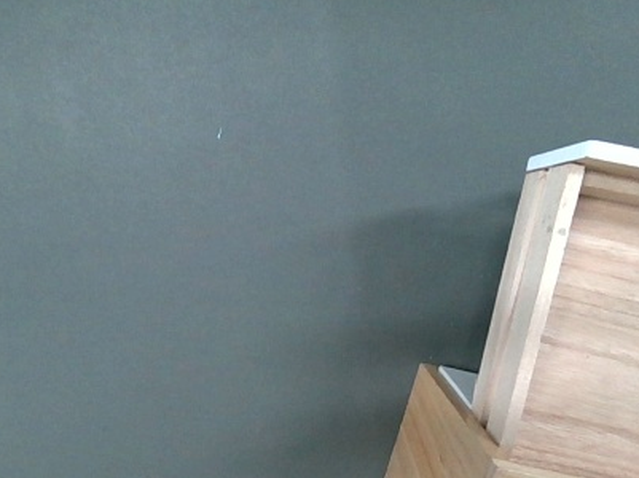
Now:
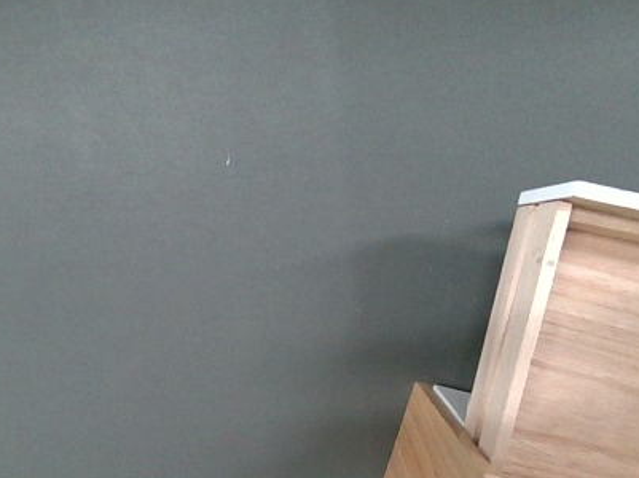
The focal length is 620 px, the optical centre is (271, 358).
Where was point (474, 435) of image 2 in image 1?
[481, 418]
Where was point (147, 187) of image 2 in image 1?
[135, 164]
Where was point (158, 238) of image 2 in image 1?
[148, 217]
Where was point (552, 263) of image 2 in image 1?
[563, 232]
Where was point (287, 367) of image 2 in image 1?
[286, 350]
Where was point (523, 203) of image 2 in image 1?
[532, 168]
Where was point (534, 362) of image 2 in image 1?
[545, 339]
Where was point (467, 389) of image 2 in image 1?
[474, 370]
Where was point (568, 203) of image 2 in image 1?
[580, 165]
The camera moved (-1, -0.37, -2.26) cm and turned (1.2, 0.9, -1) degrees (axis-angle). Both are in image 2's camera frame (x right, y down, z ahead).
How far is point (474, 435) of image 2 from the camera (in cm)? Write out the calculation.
Same point in image 1: (481, 418)
Lens distortion: small
Without the rotation = (481, 418) rotated by (-1.2, -0.9, 1) degrees = (469, 434)
Disparity in x = 469 - 474 = -5 px, too small to triangulate
Estimated depth ≈ 42.4 cm
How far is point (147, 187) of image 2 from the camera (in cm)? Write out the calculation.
Same point in image 1: (135, 164)
Lens distortion: small
Without the rotation = (135, 164) rotated by (-1.2, -0.9, 1) degrees = (129, 175)
Disparity in x = 129 - 147 = -18 px
Pixels from centre = 129 - 271 = -142 px
Depth = (focal length * move right - pixels from centre * move ahead) / disparity = (620 * (-1) - (-142) * (-2.26)) / (-18) = (-620 - 320.92) / (-18) = -940.92 / (-18) = 52.3 cm
